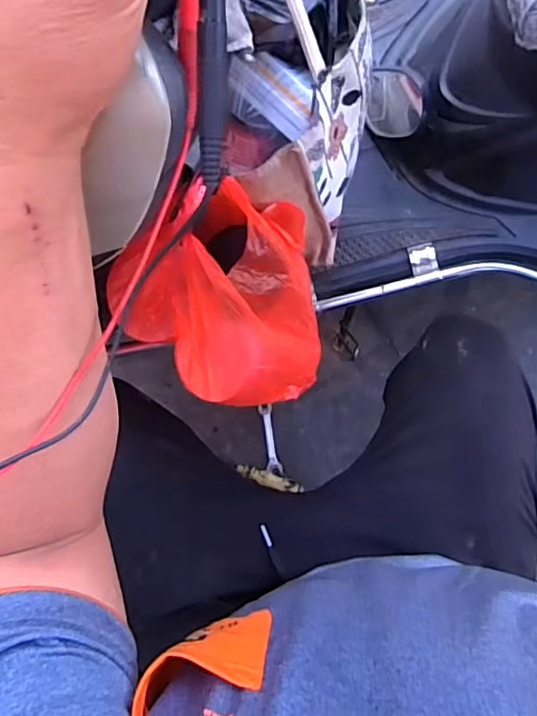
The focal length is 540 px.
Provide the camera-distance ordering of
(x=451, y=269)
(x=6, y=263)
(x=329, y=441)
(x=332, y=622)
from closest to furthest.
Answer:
(x=6, y=263)
(x=332, y=622)
(x=451, y=269)
(x=329, y=441)

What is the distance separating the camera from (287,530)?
2.012 feet

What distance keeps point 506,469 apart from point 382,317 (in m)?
0.48

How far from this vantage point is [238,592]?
1.902ft

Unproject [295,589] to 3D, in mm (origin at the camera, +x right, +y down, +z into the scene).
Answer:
(22, 192, 444)

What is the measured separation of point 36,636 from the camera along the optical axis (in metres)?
0.26

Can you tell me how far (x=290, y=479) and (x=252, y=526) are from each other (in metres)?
0.38

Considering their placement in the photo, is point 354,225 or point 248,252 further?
point 354,225

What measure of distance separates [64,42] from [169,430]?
0.56 m

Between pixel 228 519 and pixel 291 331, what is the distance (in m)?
0.24

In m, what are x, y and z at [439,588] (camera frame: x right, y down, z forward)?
(0.131, 0.178, 0.413)

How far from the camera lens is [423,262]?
0.78 m

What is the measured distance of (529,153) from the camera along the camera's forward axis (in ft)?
2.22

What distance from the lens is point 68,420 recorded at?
0.25 m

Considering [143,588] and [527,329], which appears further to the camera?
[527,329]

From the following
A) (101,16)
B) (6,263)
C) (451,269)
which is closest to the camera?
(101,16)

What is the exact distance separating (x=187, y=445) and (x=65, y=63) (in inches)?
21.98

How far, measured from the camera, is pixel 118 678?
0.28m

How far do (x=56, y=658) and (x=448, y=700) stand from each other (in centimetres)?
19.6

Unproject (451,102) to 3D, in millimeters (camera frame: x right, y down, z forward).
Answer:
(232, -324, 680)

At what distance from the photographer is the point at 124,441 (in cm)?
65.2

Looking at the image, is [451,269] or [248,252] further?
[451,269]

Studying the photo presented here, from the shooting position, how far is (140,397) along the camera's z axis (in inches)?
26.72
